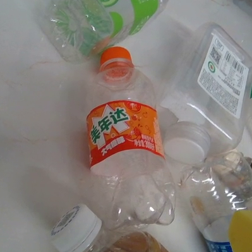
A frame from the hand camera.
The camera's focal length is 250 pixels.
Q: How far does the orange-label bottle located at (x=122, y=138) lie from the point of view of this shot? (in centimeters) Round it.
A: Looks like 17 cm.
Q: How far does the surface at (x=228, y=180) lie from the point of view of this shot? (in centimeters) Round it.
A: Looks like 22 cm.
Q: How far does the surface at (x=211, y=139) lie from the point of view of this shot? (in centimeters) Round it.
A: Looks like 24 cm.
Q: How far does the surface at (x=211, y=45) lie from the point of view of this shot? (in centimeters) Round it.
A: Looks like 27 cm.
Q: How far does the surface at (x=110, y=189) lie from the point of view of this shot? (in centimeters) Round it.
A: Looks like 20 cm.
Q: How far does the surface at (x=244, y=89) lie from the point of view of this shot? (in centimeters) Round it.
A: Looks like 28 cm.
